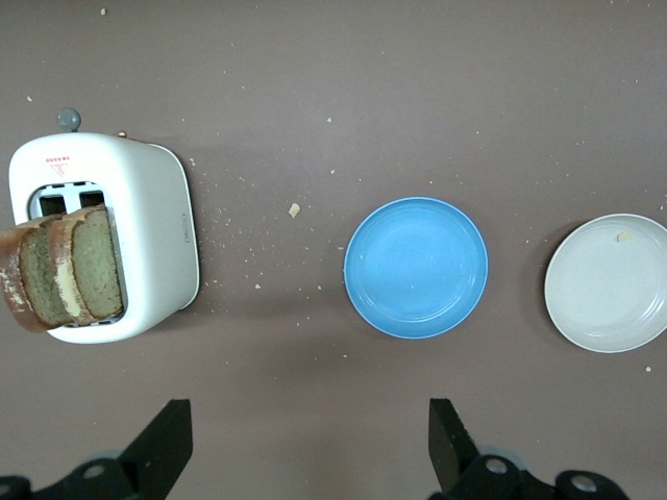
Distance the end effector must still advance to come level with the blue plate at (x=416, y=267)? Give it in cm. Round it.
~41 centimeters
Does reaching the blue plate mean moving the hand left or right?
right
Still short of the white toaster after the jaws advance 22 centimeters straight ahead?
yes
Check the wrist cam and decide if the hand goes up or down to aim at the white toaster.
up
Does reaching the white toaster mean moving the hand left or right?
left
